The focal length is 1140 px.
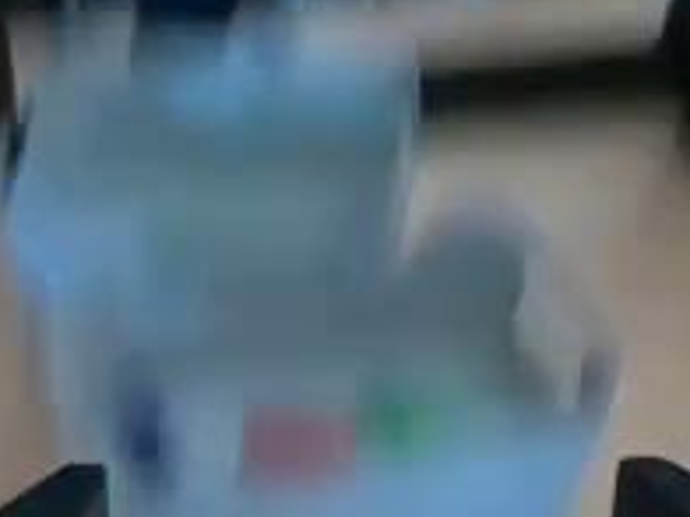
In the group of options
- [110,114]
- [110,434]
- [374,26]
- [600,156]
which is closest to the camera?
[110,434]

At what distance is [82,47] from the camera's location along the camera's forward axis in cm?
60.1

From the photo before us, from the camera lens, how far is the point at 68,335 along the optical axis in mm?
437

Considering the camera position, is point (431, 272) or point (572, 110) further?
point (572, 110)

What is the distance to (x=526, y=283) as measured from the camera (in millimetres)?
483

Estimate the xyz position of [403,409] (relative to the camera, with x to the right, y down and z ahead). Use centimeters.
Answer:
(2.4, 6.6, 49.4)

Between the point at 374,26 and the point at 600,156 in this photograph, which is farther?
the point at 374,26

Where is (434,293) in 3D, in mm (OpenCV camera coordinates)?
(39, 16, 515)

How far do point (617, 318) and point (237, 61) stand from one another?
0.236 m

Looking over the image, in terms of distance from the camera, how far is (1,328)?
53.3 centimetres

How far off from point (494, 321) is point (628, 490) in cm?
40.3

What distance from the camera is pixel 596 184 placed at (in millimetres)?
642

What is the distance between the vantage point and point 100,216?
0.495 meters

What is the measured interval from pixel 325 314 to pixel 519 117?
0.248 metres

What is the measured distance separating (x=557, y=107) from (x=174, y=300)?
0.320m

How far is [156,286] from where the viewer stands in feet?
1.577

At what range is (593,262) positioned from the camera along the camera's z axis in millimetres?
586

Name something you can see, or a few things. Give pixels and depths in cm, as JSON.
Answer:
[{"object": "bin", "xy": [297, 392], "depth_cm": 50.1}]
